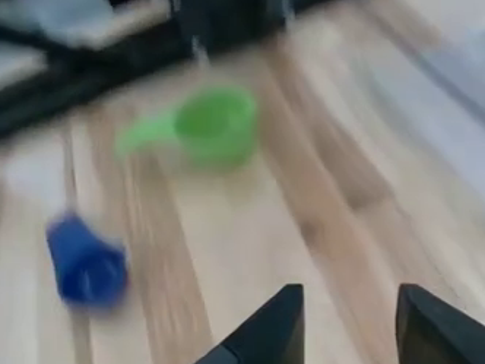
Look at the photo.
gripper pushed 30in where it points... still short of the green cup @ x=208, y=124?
No

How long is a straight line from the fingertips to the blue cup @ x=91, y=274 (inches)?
12.6in

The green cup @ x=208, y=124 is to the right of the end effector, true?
No

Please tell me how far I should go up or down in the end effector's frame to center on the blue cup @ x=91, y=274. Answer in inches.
4.3in down

